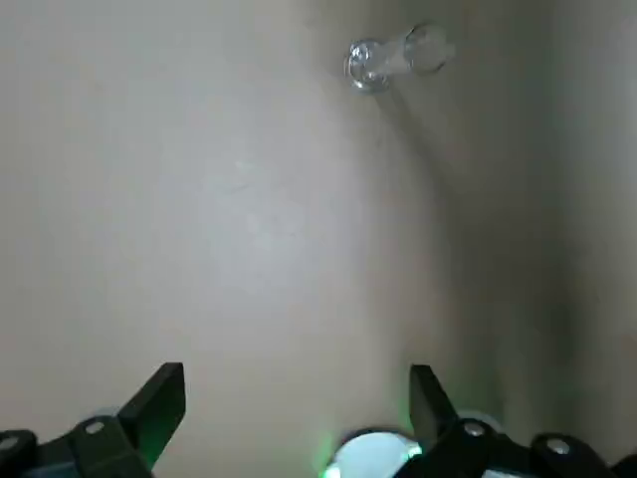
Tell me the up/down offset of the cylinder at <390, 61> relative to the end effector's line of sight in the wrist image.
a. up: 9in
b. down: 9in
a
How far across, left or right, is the cylinder at <390, 61> from the jaws?
a. left: 3in
b. right: 3in
b
Would a 5in advance of the TCP along its approach vector fall short of the cylinder at <390, 61>?
a. Yes
b. No
a
